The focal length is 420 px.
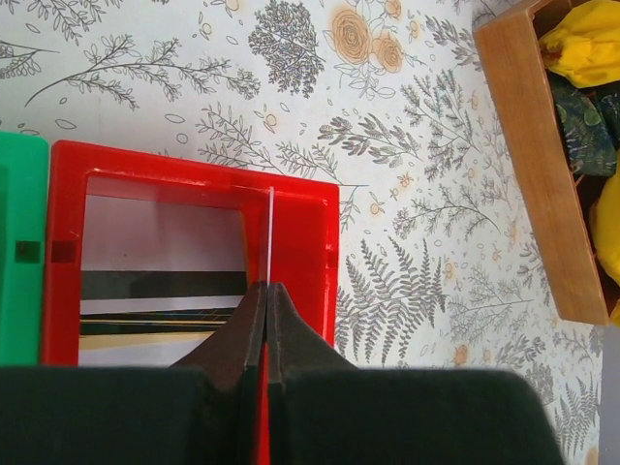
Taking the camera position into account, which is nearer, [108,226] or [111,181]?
[111,181]

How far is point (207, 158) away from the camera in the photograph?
23.8 cm

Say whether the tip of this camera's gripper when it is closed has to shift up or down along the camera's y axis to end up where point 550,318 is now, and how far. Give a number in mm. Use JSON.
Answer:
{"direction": "down", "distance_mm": 80}

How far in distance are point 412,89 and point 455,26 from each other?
93 mm

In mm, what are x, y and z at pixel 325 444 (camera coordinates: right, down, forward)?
(1, 15, 30)

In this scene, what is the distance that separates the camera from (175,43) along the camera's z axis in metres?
0.226

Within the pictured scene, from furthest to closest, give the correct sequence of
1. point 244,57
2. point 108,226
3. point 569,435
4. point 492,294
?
point 569,435, point 492,294, point 244,57, point 108,226

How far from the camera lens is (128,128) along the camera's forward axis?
21.0 centimetres

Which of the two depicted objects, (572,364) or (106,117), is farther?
(572,364)

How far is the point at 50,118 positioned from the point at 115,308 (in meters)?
0.095

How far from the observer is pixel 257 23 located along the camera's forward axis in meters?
0.259

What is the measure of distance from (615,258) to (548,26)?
0.239 metres

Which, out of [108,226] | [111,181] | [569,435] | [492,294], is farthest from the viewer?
[569,435]

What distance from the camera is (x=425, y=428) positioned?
0.102 ft

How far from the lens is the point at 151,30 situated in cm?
21.7

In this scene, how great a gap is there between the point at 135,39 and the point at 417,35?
23.9 centimetres

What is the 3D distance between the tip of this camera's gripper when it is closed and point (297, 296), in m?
0.040

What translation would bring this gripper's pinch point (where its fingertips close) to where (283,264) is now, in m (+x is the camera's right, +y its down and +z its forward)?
(0.003, -0.006, 0.039)

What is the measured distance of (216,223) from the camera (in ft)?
0.713

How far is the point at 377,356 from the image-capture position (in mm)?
325

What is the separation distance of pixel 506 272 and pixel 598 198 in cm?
12.5

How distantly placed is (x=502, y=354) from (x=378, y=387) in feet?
1.518

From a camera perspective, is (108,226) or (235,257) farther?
(235,257)

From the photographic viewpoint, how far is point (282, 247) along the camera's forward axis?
0.617ft

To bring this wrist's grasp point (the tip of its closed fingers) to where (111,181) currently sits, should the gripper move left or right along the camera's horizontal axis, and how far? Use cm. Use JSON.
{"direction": "left", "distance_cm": 5.6}

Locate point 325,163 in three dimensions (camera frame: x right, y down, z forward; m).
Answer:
(0.010, -0.048, 0.292)

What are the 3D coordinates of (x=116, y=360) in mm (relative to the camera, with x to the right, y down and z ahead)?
(-92, 61, 190)
